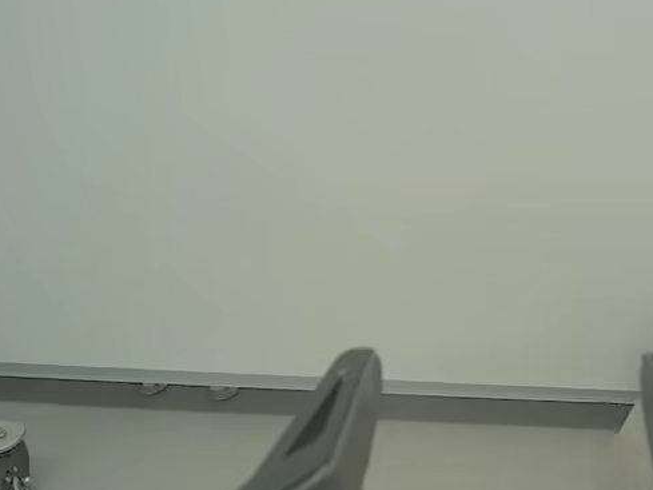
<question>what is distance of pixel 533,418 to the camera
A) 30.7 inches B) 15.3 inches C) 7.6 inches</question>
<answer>A)</answer>
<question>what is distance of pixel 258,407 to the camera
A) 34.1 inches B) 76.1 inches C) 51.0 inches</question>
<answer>A)</answer>
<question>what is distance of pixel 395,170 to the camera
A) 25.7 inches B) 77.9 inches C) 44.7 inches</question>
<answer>A)</answer>
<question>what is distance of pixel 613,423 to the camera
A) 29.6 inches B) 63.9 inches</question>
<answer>A)</answer>
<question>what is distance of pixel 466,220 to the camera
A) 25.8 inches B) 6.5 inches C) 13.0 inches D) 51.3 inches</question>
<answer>A)</answer>
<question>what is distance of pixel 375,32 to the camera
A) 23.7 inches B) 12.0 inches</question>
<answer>A)</answer>
